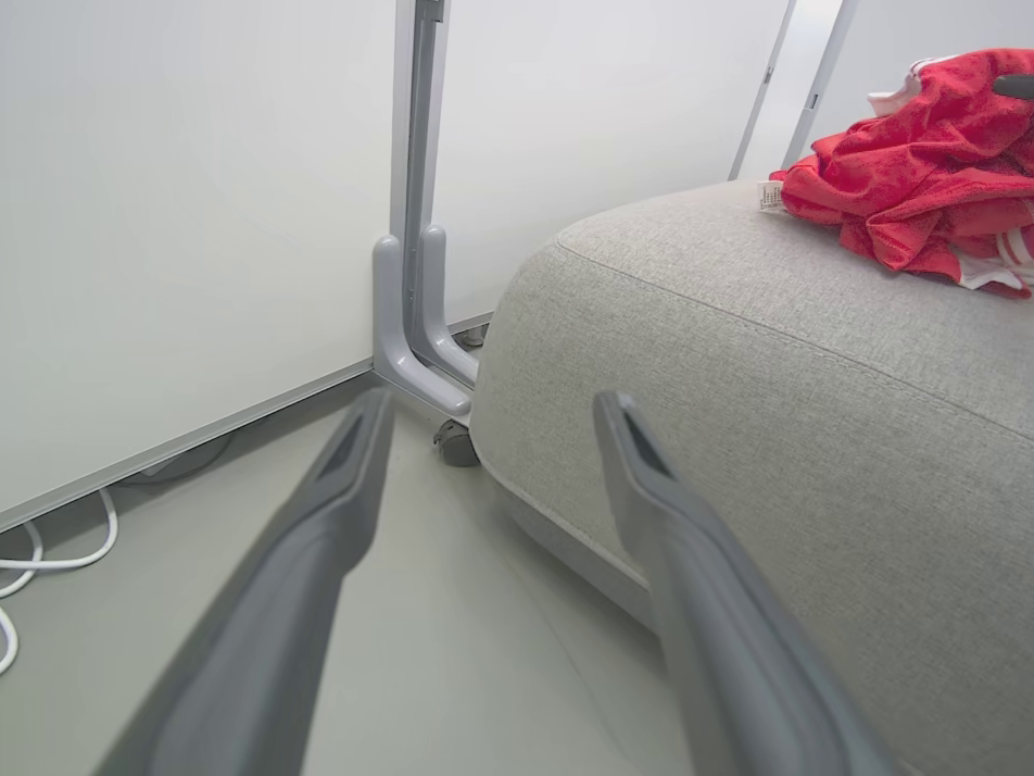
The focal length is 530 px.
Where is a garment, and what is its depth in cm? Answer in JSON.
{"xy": [971, 182], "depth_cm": 31.7}
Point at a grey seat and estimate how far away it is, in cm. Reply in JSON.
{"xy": [932, 435], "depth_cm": 27.0}
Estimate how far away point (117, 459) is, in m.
0.494
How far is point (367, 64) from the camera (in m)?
0.521
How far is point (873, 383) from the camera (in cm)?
28.9
